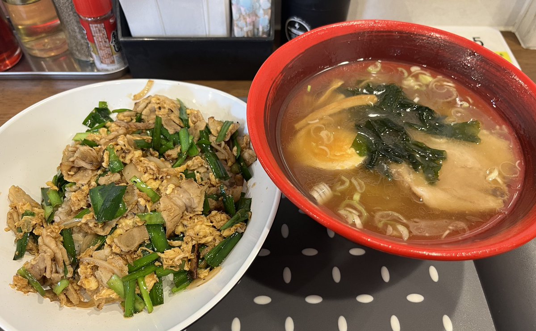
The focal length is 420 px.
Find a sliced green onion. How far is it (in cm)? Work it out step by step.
Position in the image: (222, 250)
Edge pixels: (208, 263), (240, 233)
Apparent size = sqrt((240 - 208)^2 + (263 - 233)^2) = 44 px
Physical size ≈ 3.1 cm
Depth = focal length * physical size / apparent size = 420 * 3.1 / 44 = 29.6 cm
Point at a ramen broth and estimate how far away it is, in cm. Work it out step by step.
Position in the image: (389, 180)
Edge pixels: (280, 116), (518, 187)
Apparent size = sqrt((518 - 280)^2 + (187 - 116)^2) = 248 px
Physical size ≈ 16.8 cm
Depth = focal length * physical size / apparent size = 420 * 16.8 / 248 = 28.5 cm
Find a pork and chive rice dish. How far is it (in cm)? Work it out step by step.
Position in the image: (134, 208)
Edge pixels: (11, 285), (247, 137)
Apparent size = sqrt((247 - 11)^2 + (285 - 137)^2) = 279 px
Physical size ≈ 20.0 cm
Depth = focal length * physical size / apparent size = 420 * 20.0 / 279 = 30.1 cm
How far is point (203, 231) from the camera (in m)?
0.296
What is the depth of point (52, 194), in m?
0.318
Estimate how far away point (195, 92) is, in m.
0.374
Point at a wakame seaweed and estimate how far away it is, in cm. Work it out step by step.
Position in the image: (394, 132)
Edge pixels: (343, 91), (479, 141)
Apparent size = sqrt((479 - 343)^2 + (141 - 91)^2) = 145 px
Physical size ≈ 10.3 cm
Depth = focal length * physical size / apparent size = 420 * 10.3 / 145 = 29.8 cm
